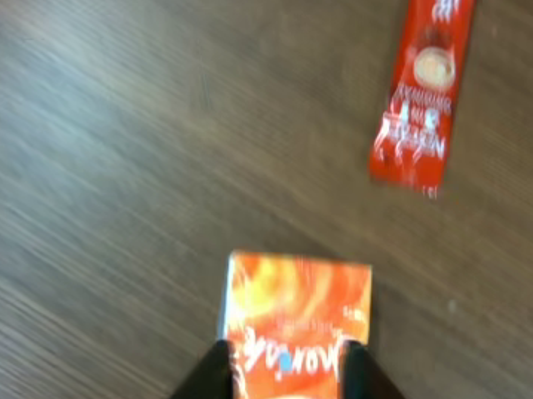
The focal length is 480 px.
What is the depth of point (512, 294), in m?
0.205
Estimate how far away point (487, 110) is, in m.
0.221
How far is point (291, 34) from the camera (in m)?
0.219
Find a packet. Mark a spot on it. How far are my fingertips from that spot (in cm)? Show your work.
Where the fingertips would meet: at (286, 363), depth ≈ 9.5 cm
Packet: at (409, 150), depth ≈ 20.9 cm
Forward = object depth − fingertip depth = 20.9 − 9.5 = 11.4 cm
Right of the fingertips ≈ 5.3 cm
Down from the fingertips ≈ -5.0 cm
Distance = √(forward² + right² + down²) = √(11.4² + 5.3² + (-5.0)²) = 13.5 cm
